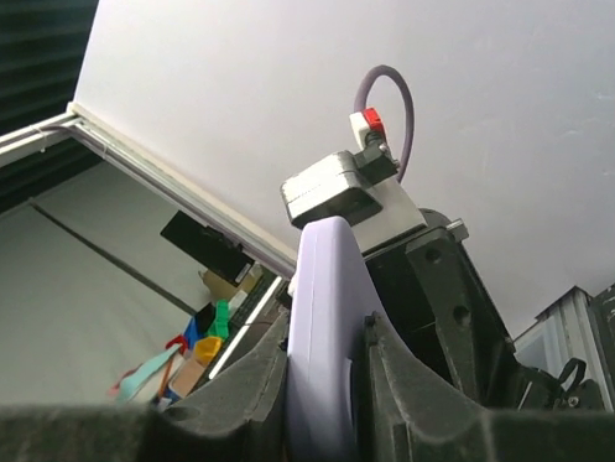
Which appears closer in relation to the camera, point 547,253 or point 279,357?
point 279,357

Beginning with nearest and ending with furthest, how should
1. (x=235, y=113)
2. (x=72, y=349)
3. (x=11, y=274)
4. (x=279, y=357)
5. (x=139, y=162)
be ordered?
(x=279, y=357), (x=235, y=113), (x=139, y=162), (x=72, y=349), (x=11, y=274)

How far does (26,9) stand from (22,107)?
54.1 centimetres

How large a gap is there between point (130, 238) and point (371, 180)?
343.2 cm

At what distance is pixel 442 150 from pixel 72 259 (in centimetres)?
294.5

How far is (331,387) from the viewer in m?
0.098

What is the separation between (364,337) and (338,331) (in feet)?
0.065

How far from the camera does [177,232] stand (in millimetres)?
1055

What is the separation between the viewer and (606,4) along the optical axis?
60.8 centimetres

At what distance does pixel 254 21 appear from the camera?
76.9cm

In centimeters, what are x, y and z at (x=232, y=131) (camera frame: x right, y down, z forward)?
(-13.1, -17.2, 86.9)

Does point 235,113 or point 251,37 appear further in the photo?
point 235,113

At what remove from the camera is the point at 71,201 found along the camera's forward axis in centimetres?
346.8

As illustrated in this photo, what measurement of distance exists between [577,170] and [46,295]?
117.05 inches

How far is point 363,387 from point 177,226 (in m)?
0.991

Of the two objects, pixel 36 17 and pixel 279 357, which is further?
pixel 36 17

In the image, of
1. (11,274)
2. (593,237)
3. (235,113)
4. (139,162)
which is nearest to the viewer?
(593,237)

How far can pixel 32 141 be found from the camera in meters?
0.835

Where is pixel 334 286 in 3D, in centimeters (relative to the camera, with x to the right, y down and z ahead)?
(0.7, 1.4, 11.8)

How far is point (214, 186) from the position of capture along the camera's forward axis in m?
0.934

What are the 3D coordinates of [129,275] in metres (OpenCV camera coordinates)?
(-1.164, 0.294, 3.235)

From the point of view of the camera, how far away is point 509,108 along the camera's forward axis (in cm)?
70.3

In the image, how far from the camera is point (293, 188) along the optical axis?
0.827 feet
